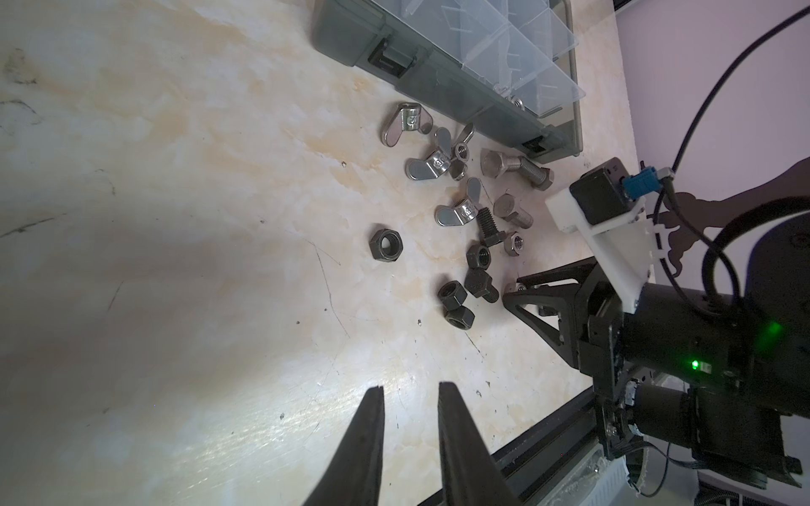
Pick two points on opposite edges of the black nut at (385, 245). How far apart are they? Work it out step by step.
Real span ≈ 2.4 cm
Opposite edges: (369, 245), (402, 245)
Span in the image = 402 − 369 = 33 px
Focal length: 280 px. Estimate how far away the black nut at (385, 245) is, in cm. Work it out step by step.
Depth = focal length × real span ÷ span in the image = 280 × 2.4 ÷ 33 = 20.4 cm
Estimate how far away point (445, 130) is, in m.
0.240
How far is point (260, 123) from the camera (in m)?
0.167
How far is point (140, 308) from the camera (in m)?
0.129
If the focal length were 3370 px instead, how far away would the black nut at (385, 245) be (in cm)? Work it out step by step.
Depth = focal length × real span ÷ span in the image = 3370 × 2.4 ÷ 33 = 245.1 cm
